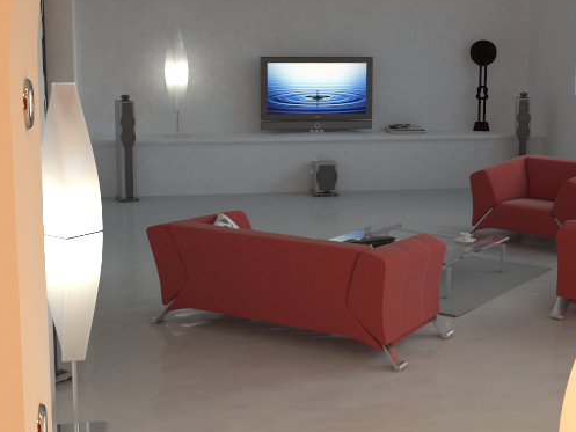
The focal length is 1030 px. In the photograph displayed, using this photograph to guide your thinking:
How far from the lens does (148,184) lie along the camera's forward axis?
11.9m

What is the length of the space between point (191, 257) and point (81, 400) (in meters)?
1.33

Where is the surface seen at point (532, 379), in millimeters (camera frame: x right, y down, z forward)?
(1442, 964, 6013)

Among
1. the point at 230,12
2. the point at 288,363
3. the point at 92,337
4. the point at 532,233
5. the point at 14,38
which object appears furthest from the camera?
the point at 230,12

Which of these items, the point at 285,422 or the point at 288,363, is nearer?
the point at 285,422

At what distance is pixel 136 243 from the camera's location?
9.54 m

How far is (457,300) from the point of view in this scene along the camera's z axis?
761 centimetres

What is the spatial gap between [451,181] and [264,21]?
2.96m

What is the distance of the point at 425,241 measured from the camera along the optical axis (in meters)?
6.59

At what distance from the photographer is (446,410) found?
5570 millimetres

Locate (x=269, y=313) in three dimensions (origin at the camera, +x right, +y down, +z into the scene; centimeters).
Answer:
(-11, 62, 661)

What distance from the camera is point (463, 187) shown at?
1241 centimetres

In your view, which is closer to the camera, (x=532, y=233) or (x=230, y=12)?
(x=532, y=233)

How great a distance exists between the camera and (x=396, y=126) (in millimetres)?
12444

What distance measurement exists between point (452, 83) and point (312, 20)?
1.95 metres

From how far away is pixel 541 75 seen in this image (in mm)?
12397

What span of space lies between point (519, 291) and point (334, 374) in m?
2.33

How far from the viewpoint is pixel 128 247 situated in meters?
9.40

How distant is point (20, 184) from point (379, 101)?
10880mm

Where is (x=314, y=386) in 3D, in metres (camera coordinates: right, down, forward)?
(0.16, 0.98, 5.96)

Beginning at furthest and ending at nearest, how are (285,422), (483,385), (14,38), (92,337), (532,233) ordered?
(532,233), (92,337), (483,385), (285,422), (14,38)

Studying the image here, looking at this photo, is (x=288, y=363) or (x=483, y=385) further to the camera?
(x=288, y=363)

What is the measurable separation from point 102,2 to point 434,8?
398 cm
